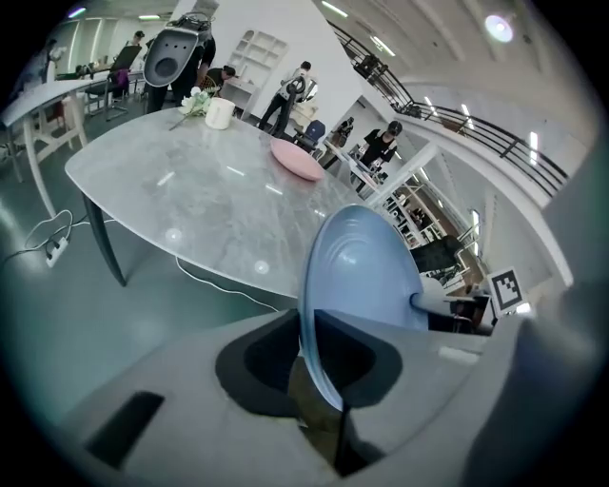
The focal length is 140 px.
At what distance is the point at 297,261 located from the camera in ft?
0.930

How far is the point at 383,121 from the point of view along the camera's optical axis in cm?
429.5

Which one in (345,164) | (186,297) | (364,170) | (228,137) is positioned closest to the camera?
(186,297)

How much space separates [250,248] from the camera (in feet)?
0.777

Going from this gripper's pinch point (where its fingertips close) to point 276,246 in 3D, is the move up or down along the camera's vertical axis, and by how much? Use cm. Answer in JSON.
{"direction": "up", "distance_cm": 3.9}

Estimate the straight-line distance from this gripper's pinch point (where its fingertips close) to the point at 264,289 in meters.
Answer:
0.131

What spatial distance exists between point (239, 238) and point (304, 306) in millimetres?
185

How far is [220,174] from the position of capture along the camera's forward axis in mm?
283

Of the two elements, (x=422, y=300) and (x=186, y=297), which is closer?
(x=186, y=297)

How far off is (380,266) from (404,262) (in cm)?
5.7

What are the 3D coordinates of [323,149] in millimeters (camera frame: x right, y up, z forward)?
(441, 2135, 3089)

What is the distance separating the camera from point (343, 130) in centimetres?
441.6

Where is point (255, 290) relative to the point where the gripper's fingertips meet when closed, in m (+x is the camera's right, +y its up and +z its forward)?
(-0.085, -0.027, 0.102)

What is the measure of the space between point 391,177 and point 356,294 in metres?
4.106

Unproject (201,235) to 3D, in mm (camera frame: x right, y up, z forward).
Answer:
(-160, 6, 196)

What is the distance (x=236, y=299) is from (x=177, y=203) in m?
0.189

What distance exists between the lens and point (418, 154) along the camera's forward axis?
2.659 meters

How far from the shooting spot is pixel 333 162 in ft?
5.236

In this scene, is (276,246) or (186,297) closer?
(186,297)

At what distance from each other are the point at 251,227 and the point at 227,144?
12.54 inches

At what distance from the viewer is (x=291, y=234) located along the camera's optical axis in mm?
314

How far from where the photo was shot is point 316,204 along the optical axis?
17.94 inches

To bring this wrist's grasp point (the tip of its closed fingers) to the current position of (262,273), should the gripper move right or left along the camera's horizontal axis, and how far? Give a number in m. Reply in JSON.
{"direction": "left", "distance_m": 0.077}

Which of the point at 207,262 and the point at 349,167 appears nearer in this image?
the point at 207,262

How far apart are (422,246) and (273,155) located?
179.9 centimetres

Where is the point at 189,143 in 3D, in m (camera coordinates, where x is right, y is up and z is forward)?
(-0.299, 0.251, 0.273)

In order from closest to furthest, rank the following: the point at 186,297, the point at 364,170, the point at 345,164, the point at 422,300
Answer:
the point at 186,297, the point at 422,300, the point at 345,164, the point at 364,170
